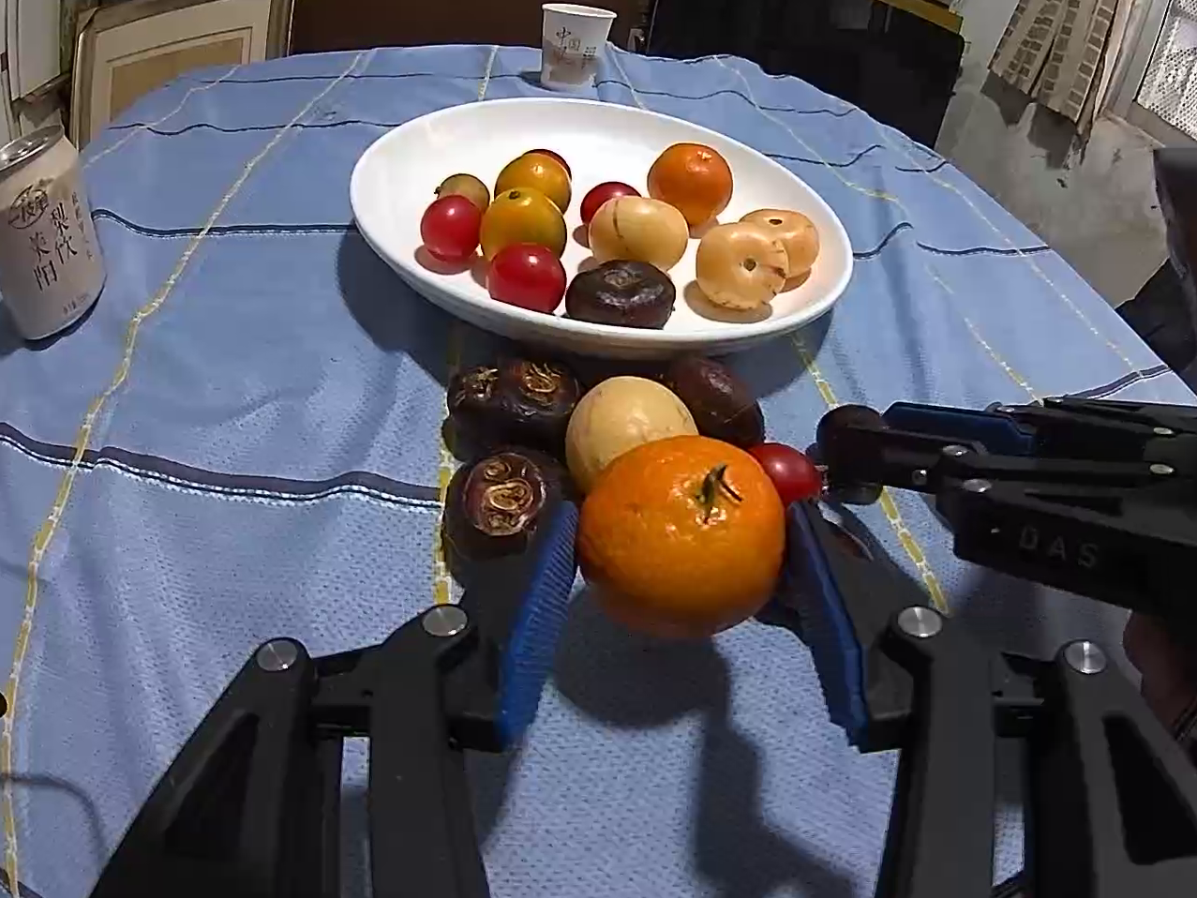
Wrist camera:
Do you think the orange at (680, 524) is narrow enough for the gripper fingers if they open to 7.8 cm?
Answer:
Yes
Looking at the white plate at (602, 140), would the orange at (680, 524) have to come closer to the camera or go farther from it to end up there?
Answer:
Farther
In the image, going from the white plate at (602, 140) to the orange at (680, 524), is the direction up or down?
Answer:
Down
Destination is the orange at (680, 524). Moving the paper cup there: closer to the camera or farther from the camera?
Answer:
Closer
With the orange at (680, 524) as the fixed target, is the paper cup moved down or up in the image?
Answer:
Down
